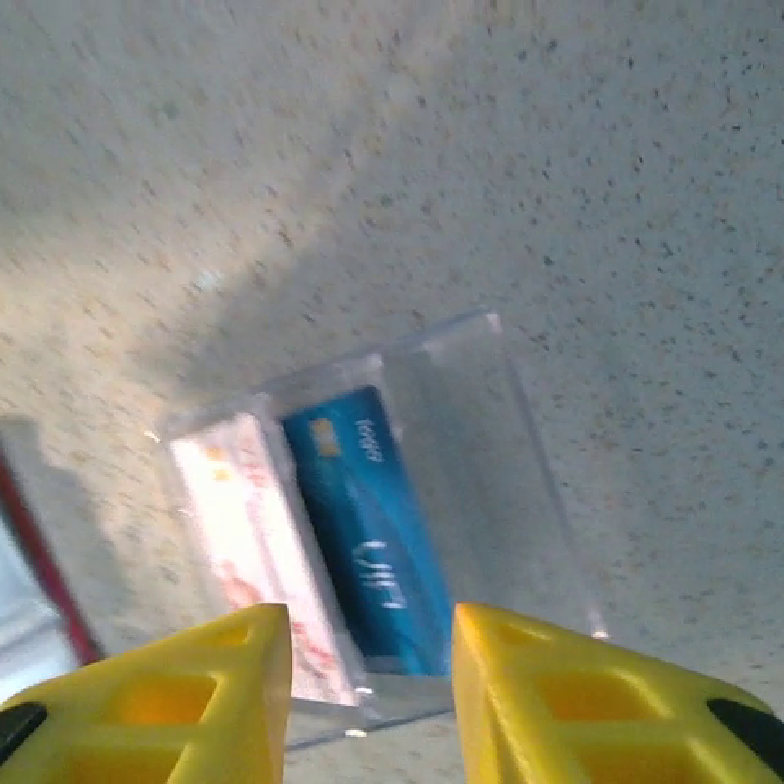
1. What is the maximum extent of the blue chip card (cm)? Leave out the unit.
8.3
